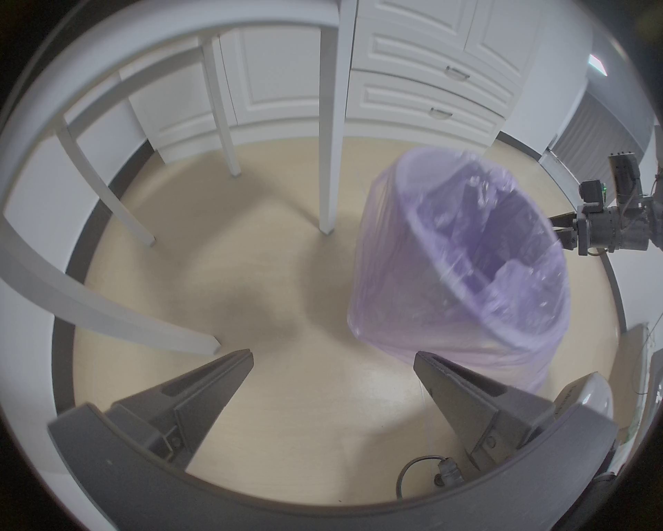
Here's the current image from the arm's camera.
What's the camera depth reading for the surface at (x=257, y=145)? Use m.
0.582 m

Say which is nearer to the lens: the surface at (x=374, y=150) or the surface at (x=237, y=320).
the surface at (x=237, y=320)

Which one is farther, camera-wise: the surface at (x=415, y=224) or the surface at (x=197, y=295)?
the surface at (x=197, y=295)

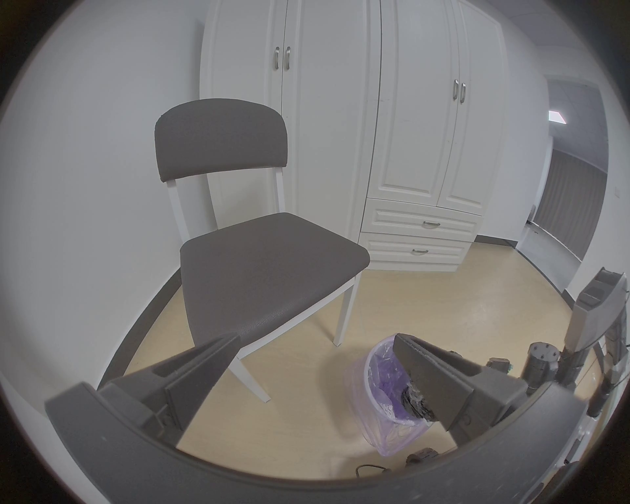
What's the camera depth reading for the surface at (x=405, y=176)? Use m.
0.702 m

Say which is nearer to the lens: the surface at (x=256, y=264) or the surface at (x=410, y=138).
the surface at (x=256, y=264)

Which one is farther, camera-wise: the surface at (x=308, y=401) or the surface at (x=248, y=113)?
the surface at (x=308, y=401)

